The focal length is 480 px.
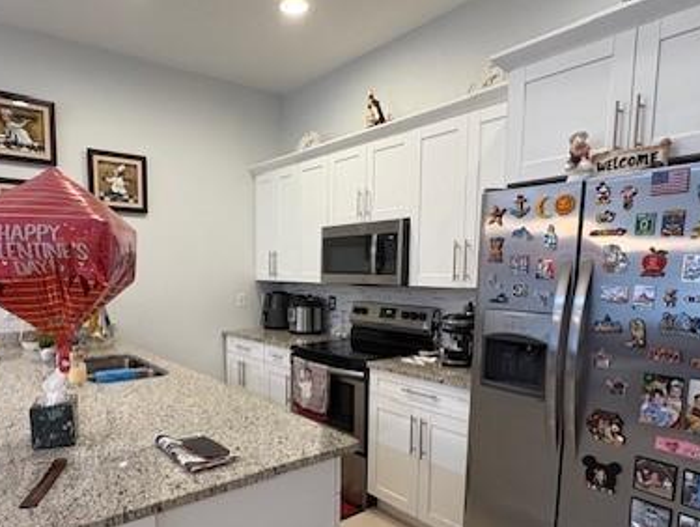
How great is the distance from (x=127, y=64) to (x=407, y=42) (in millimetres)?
1963

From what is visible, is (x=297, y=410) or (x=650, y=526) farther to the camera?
(x=297, y=410)

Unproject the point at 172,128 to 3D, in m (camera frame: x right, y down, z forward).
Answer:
(-1.39, -1.01, 3.74)

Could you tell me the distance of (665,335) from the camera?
1.50m

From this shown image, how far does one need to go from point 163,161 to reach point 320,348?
1913mm

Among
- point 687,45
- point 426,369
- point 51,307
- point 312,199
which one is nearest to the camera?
point 51,307

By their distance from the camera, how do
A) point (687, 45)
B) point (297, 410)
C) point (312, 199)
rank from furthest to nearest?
point (312, 199), point (297, 410), point (687, 45)

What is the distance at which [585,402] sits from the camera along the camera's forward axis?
5.40 feet

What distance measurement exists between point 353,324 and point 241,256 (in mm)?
1299

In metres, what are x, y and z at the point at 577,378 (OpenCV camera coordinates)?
(0.74, 0.39, 1.64)

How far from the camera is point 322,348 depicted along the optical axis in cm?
312

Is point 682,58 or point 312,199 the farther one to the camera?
point 312,199

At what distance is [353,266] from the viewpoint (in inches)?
127

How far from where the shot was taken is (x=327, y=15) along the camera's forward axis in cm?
308

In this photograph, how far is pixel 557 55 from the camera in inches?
81.9

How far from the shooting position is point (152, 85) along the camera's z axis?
3637 millimetres

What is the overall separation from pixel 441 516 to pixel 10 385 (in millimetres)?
2085

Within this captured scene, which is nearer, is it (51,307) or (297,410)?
(51,307)

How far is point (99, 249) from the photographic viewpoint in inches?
42.4

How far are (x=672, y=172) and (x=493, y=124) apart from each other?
1127 mm

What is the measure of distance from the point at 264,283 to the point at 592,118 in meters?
3.01

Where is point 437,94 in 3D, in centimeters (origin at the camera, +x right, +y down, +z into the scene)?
(51, -101, 321)

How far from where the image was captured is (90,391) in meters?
1.82
